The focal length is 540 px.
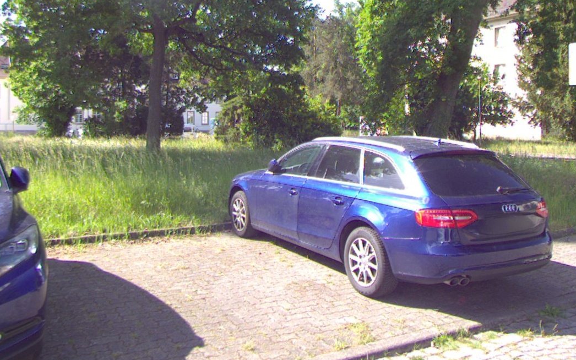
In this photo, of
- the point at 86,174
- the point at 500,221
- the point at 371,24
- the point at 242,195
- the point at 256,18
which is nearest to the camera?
the point at 500,221

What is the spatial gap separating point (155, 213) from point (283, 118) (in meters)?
20.6

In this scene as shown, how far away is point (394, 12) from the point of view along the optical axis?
2100 cm

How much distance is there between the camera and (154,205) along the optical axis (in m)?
8.33

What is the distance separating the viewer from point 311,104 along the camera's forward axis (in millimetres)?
31069

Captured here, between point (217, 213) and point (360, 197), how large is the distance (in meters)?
3.50

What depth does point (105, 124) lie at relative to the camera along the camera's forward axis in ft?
140

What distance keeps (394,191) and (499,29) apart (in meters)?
53.2

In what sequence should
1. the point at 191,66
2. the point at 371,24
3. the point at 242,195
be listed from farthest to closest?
the point at 191,66
the point at 371,24
the point at 242,195

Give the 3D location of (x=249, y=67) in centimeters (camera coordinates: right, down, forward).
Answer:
(-215, -591, 2928)

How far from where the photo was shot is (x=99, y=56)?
147 feet

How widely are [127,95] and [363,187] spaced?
44.1 meters

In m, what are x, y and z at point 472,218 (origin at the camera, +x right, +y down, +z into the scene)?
(1.59, 0.31, 4.81)

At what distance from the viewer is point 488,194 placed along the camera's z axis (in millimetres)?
4890

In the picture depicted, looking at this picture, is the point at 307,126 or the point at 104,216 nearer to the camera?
the point at 104,216

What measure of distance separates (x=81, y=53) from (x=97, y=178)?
45367mm

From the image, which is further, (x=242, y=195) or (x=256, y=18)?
(x=256, y=18)

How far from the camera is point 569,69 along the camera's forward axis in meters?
10.2

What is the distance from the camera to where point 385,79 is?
21617mm

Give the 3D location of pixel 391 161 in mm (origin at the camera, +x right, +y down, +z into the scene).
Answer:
(910, -162, 4871)

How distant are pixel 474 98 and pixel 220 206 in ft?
120

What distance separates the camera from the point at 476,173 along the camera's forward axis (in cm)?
510

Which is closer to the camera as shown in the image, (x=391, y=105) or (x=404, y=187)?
(x=404, y=187)
